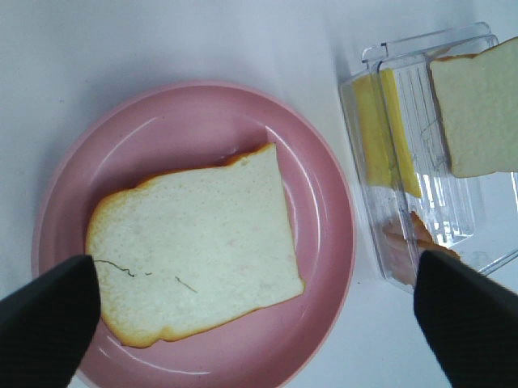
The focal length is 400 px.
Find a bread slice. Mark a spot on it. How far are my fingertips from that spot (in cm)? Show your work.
Where the fingertips would meet: pixel (257, 281), depth ~ 12.1 cm
Bread slice: pixel (191, 250), depth ~ 24.8 cm
Ahead = object depth - fingertip depth = 24.8 - 12.1 = 12.7 cm
Right of the fingertips ~ -4.1 cm
Down from the fingertips ~ 1.4 cm
Distance = sqrt(ahead**2 + right**2 + down**2) = sqrt(12.7**2 + (-4.1)**2 + 1.4**2) = 13.4 cm
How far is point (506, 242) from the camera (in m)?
0.410
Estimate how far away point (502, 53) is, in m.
0.304
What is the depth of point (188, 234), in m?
0.247
